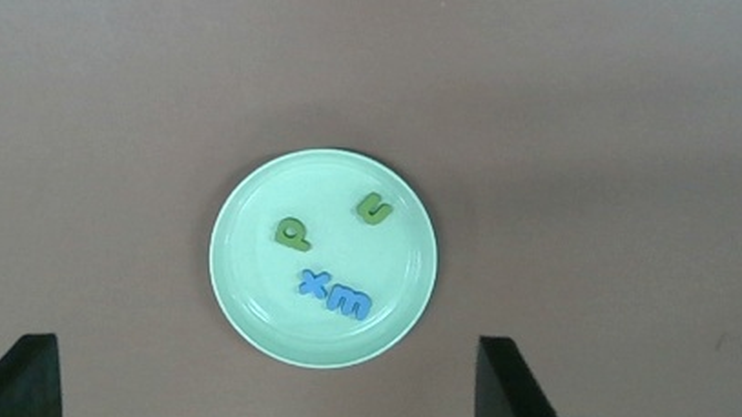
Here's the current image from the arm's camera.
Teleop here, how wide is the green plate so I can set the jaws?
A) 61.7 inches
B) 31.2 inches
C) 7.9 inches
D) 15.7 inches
C)
